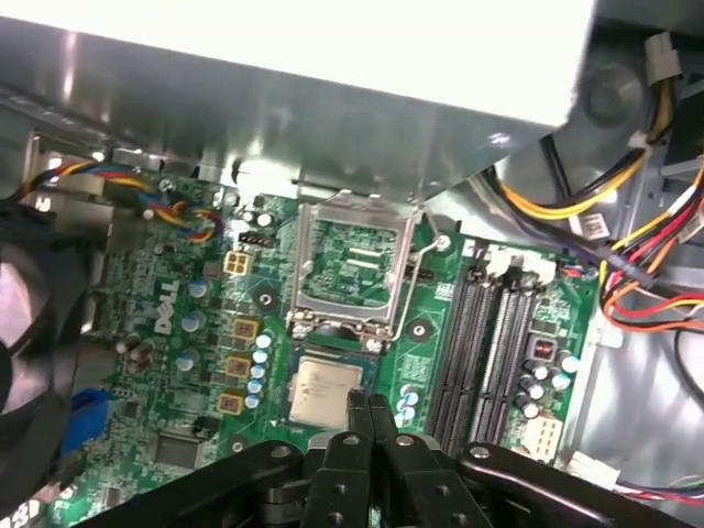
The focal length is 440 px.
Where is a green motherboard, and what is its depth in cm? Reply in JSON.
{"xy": [218, 374], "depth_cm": 21.3}
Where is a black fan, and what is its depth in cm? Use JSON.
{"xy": [42, 263], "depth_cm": 13.9}
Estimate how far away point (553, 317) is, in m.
0.21
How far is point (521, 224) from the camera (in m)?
0.20
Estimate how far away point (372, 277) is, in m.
0.21
